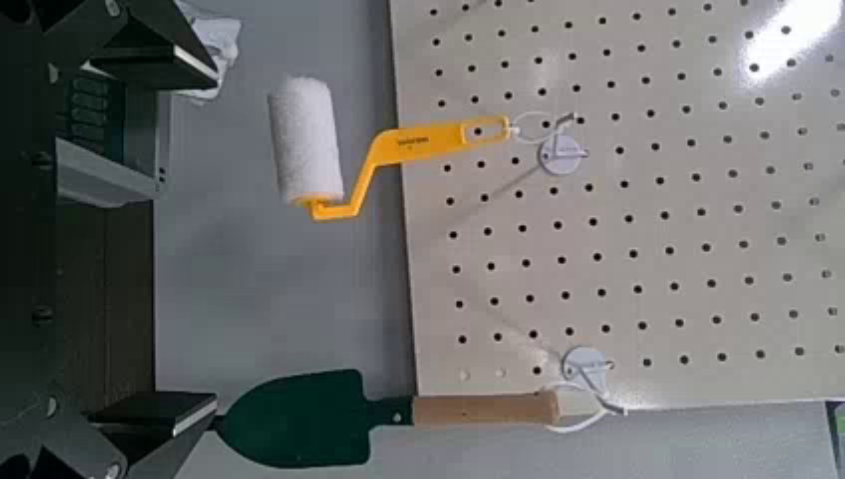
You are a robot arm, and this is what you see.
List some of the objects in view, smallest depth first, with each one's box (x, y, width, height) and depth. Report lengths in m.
white cloth: [175, 0, 66, 106]; 0.237 m
yellow paint roller: [269, 78, 243, 144]; 0.274 m
white pegboard: [391, 0, 454, 409]; 0.344 m
white round hook: [538, 134, 50, 42]; 0.359 m

